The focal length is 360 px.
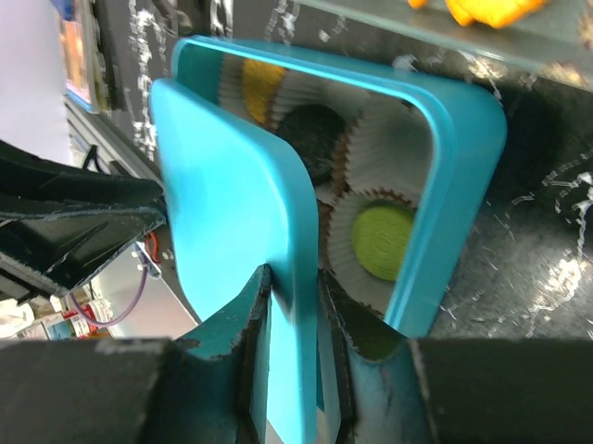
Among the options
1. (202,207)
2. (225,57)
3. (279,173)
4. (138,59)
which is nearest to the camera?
(279,173)

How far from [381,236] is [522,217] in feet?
0.22

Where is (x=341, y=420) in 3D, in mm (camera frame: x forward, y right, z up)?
(64, 7, -35)

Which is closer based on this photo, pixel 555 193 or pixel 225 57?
pixel 555 193

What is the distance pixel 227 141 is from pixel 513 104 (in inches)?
4.78

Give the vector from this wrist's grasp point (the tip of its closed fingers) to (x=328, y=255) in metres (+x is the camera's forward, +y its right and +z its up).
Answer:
(0.068, 0.019, 0.002)

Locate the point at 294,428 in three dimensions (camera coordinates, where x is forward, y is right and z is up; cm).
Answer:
(18.3, -0.3, -10.3)

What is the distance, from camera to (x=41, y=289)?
0.23m

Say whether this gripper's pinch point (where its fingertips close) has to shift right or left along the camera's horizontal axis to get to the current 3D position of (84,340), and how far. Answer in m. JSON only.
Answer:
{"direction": "left", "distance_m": 0.019}

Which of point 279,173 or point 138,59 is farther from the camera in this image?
point 138,59

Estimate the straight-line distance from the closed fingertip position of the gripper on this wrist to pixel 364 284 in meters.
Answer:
0.07

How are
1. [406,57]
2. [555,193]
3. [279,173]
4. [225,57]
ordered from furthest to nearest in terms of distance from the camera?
[225,57] > [406,57] > [555,193] > [279,173]

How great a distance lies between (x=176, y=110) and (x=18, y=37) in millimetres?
532

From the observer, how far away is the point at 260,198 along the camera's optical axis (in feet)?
0.45

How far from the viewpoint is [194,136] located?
0.615 ft

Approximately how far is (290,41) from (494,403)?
0.24 m

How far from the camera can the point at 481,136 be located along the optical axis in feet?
0.44

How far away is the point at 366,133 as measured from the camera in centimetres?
17.8

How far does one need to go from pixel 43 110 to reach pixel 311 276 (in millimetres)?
689

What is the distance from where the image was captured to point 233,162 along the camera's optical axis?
15.1 cm

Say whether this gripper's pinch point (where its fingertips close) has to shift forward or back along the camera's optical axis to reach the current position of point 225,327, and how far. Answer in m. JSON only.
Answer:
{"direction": "back", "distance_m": 0.065}

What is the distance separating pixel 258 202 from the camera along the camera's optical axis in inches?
5.47

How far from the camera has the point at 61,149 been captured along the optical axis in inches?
26.31

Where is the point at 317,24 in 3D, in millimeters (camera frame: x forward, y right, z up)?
(210, 10, 118)

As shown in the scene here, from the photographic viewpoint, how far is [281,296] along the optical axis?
142mm

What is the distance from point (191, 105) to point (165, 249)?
0.33m

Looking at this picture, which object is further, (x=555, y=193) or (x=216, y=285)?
(x=216, y=285)
